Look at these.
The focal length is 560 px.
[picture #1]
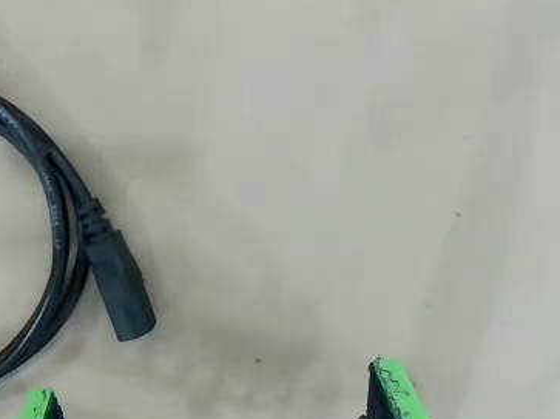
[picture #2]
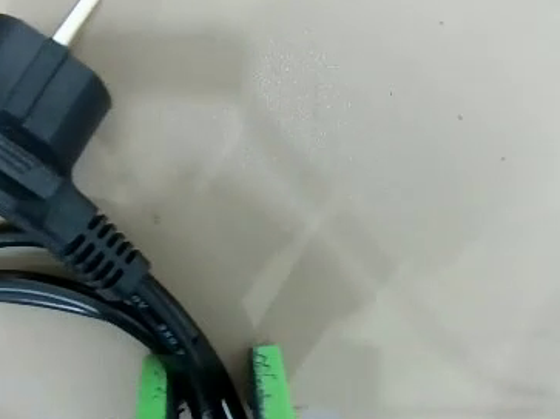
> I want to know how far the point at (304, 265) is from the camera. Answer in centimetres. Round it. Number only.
15
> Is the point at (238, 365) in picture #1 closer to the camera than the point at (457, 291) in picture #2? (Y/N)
N.
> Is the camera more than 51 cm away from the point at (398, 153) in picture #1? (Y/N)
N.
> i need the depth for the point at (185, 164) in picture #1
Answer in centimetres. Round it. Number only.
24
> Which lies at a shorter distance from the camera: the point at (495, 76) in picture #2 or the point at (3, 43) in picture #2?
point at (3, 43) in picture #2
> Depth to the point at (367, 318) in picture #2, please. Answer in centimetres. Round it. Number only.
16
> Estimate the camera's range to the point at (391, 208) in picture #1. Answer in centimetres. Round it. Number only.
26
